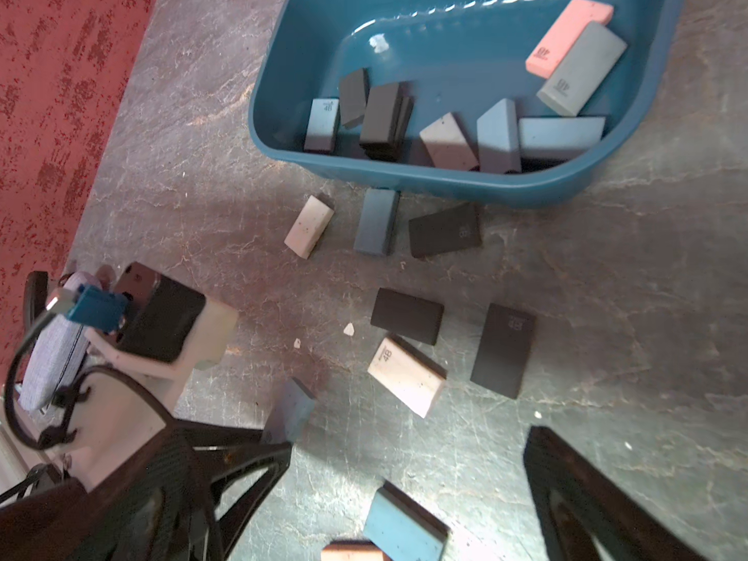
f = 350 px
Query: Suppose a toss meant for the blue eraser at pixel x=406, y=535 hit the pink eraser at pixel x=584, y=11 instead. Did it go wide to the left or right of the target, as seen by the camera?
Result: right
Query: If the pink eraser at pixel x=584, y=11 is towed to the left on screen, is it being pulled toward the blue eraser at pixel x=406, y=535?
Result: yes
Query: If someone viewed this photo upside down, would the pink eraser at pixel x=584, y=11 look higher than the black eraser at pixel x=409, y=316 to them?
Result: no
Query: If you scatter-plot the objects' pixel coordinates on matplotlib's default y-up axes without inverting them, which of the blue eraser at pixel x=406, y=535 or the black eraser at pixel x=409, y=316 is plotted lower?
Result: the black eraser
